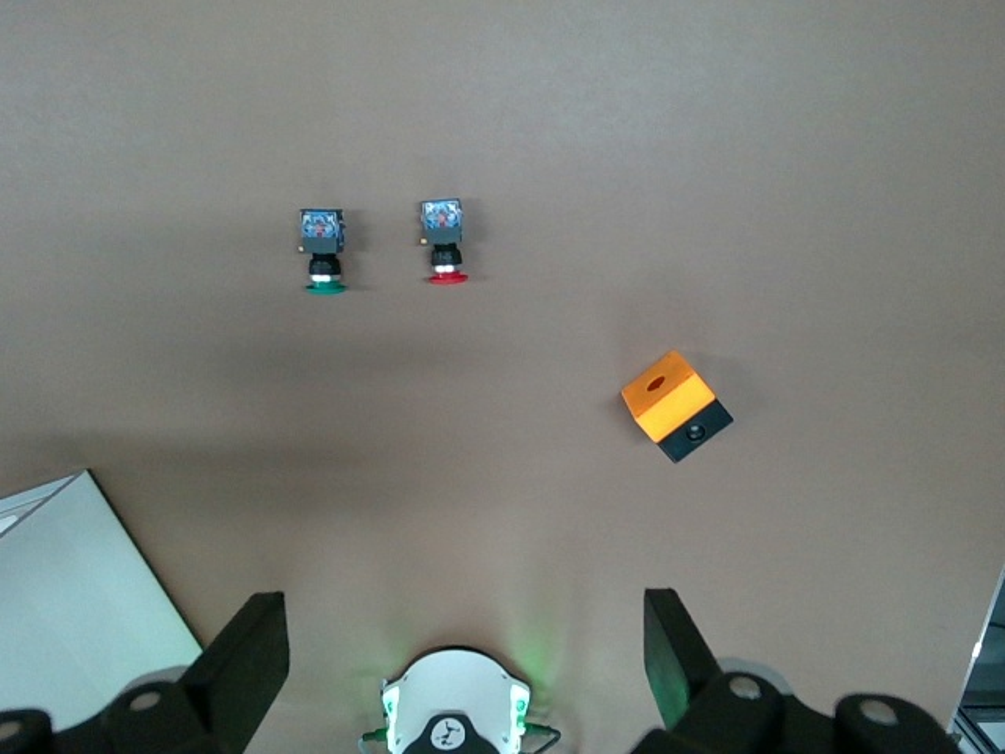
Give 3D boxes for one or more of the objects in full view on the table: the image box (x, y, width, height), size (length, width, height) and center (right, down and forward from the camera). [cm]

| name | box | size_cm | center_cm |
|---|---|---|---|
| orange and black block | [622, 352, 111, 110] | [7.2, 7.2, 7.6] | [16.9, 2.4, 60.7] |

